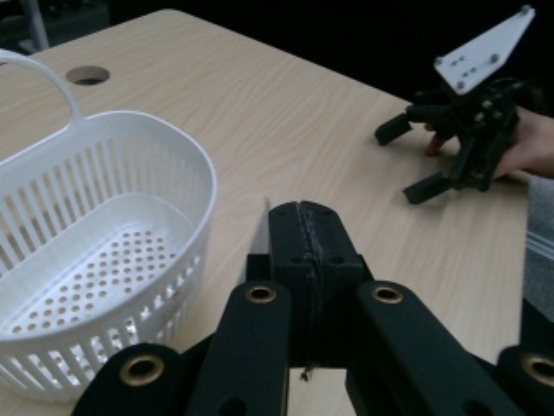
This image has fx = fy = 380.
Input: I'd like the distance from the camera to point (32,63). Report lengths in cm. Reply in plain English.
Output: Maybe 18.6 cm.
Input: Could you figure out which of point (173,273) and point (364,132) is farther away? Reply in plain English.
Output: Point (364,132) is further.
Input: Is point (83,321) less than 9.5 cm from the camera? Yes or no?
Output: No.
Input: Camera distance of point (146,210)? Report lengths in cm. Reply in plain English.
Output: It's 29.8 cm away.
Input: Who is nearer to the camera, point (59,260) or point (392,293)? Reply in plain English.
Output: That's point (392,293).
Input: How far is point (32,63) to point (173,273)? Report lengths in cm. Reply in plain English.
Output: ~12.9 cm
